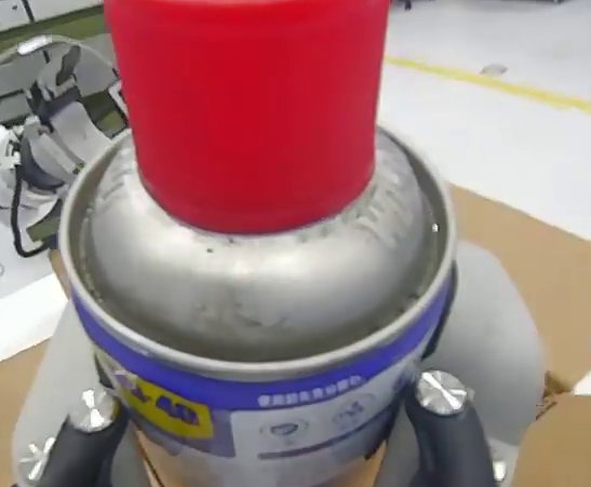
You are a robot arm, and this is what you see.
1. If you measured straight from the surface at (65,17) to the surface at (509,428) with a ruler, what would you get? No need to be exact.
Approx. 7 feet
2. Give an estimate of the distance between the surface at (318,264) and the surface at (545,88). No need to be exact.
Approx. 10 feet
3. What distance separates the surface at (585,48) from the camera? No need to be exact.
Approx. 10 feet
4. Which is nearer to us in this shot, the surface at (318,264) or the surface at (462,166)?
The surface at (318,264)
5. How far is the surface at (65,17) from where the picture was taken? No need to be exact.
Approx. 6 feet
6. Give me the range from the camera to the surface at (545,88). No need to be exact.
Approx. 9 feet
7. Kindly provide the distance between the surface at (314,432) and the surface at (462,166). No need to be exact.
Approx. 7 feet
